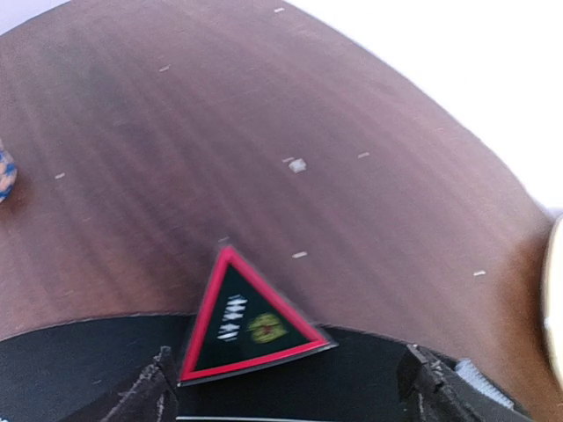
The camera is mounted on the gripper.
- Distance of point (312, 265) relative to point (542, 196)? Measure in cm. Digits only.
= 25.4
- Which one is closer to the lens, point (224, 229) or point (543, 253), in this image?
= point (224, 229)
- Estimate the true distance between point (224, 229) and point (268, 55). Measure in cm. Digits only.
= 15.9
- is point (542, 196) behind point (234, 350) depth-wise
= yep
- Would you say point (312, 265) lies more than 6 cm from where the camera is?
= yep
- Is point (268, 55) nearer the camera than point (60, 88), or is it the reverse?
= point (60, 88)
